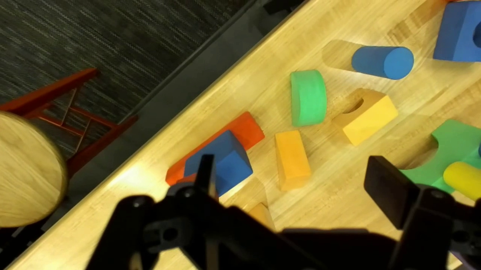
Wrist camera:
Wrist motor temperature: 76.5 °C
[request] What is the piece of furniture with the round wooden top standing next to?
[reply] The wooden table
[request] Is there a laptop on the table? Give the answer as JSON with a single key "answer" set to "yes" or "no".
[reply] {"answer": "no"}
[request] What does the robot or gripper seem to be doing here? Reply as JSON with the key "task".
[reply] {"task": "handling toy building blocks on a table"}
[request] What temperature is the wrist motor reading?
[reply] 76.5 °C
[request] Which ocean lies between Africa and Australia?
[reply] The Indian Ocean lies between Africa and Australia.
